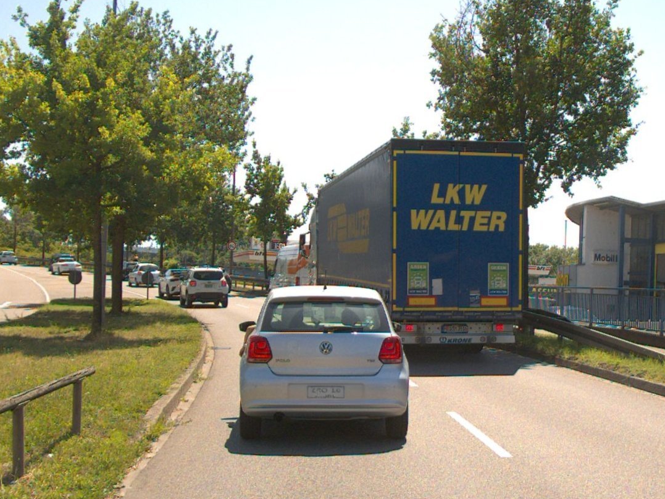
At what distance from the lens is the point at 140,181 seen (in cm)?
2254

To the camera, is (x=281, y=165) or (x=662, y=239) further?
(x=281, y=165)

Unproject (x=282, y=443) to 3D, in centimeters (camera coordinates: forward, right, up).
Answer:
(946, -47, -176)

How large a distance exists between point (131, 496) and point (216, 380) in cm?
823

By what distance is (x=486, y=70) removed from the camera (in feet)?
78.4

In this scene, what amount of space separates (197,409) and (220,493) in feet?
16.3

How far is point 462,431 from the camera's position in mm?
10293

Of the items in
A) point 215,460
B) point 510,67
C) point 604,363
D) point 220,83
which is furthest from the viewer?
point 220,83

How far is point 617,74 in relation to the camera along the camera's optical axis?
921 inches

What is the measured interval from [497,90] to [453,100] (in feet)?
4.43

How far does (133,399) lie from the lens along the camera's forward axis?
11.6m

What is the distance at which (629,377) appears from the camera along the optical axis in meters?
15.0

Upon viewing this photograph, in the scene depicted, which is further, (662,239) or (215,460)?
(662,239)

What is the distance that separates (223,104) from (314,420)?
23948 millimetres

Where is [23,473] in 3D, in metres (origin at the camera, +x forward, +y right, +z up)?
(6.99, -2.12, -1.47)

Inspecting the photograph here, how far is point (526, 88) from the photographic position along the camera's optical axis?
873 inches

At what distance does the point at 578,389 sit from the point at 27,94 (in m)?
12.9

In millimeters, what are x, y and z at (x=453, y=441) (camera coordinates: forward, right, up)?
(9685, 1187, -1792)

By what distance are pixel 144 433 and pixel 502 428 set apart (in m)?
3.71

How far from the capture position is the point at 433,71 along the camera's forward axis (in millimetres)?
26218

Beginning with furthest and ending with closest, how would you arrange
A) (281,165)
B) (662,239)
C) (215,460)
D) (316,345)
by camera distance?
(281,165), (662,239), (316,345), (215,460)

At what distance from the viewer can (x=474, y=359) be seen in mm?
19186

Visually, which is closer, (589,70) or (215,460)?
(215,460)
